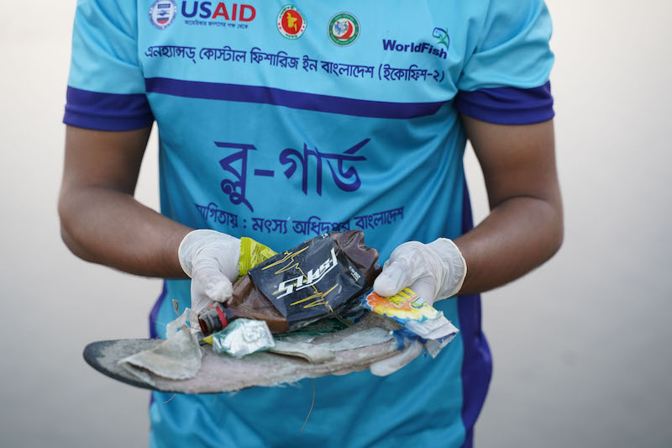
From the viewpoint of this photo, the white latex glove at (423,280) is 108.6 cm away.
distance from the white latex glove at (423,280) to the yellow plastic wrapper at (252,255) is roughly 17.4 cm
